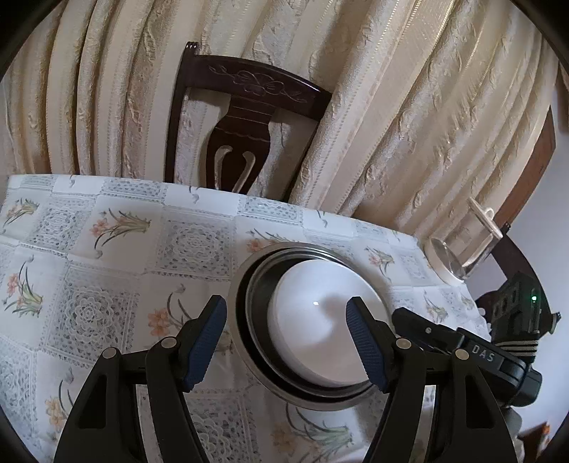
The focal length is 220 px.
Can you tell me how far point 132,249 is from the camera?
0.19 m

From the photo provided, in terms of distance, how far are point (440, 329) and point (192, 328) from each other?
6.86 inches

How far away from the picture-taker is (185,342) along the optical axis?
75 mm

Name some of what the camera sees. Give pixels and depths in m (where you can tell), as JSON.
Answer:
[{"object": "dark carved wooden chair", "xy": [245, 124], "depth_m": 0.474}, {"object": "smooth white bowl", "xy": [320, 320]}, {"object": "round shiny metal plate", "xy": [236, 295], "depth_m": 0.156}]

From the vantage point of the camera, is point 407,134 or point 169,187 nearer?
point 169,187

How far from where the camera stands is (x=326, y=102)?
44.7cm

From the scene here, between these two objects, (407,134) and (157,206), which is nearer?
(157,206)

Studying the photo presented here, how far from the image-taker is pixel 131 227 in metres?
0.21

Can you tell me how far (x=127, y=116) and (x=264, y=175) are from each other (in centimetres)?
44.6

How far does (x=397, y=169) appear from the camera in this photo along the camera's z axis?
66.9 cm

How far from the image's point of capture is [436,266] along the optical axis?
1.364ft

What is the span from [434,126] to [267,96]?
0.54 m

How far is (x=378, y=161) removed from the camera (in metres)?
0.56

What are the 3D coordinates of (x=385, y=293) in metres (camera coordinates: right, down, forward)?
(0.151, 0.079, 0.301)

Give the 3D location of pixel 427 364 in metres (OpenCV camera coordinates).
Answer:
(0.057, 0.049, 0.063)

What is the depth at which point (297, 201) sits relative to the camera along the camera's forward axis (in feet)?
1.83

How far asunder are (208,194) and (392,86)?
0.44m

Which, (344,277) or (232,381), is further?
(344,277)
